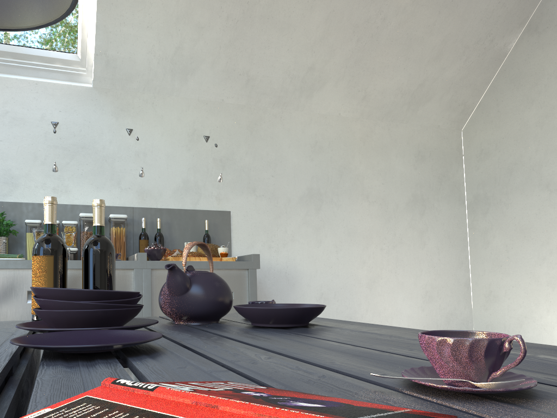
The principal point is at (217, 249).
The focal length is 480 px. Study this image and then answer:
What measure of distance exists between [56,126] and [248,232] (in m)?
1.63

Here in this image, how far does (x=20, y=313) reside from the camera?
274 centimetres

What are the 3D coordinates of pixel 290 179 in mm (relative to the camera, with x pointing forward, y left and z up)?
(3972, -595, 586)

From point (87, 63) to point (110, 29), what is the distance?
0.33 meters

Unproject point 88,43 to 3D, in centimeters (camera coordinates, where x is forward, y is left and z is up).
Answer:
(338, 91, 146)

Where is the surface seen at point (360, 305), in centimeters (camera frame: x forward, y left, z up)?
(410, -121, -48)

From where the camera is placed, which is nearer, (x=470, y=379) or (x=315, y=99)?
(x=470, y=379)

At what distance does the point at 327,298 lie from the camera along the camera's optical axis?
3997mm

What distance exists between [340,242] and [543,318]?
1.69 m

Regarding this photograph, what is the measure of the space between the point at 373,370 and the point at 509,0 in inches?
174

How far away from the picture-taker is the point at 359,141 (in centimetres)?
422

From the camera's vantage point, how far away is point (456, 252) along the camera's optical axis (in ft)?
14.7

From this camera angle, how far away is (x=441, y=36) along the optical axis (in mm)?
3868

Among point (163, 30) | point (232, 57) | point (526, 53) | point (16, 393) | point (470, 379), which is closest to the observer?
point (470, 379)

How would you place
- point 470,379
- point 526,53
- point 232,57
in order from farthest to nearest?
point 526,53 > point 232,57 > point 470,379

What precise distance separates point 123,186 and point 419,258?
271cm

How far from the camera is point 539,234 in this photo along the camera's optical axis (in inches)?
152

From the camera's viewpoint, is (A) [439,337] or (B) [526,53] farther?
(B) [526,53]

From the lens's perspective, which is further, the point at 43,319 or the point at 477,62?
the point at 477,62

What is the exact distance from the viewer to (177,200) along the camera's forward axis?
12.0ft

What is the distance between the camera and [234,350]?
759 mm

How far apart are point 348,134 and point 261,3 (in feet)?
4.49

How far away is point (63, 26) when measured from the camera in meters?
3.35
